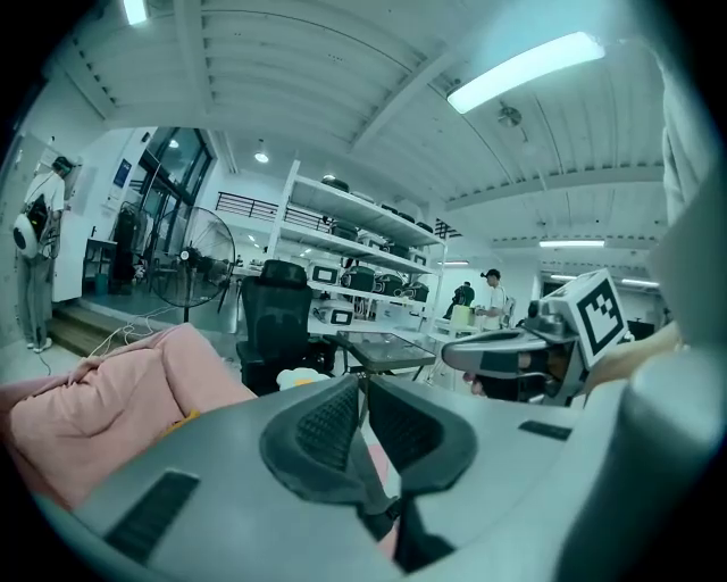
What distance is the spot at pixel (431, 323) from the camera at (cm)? 217.2 cm
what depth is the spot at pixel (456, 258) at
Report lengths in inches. 204.0 in
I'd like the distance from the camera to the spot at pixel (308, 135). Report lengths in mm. 1608 mm
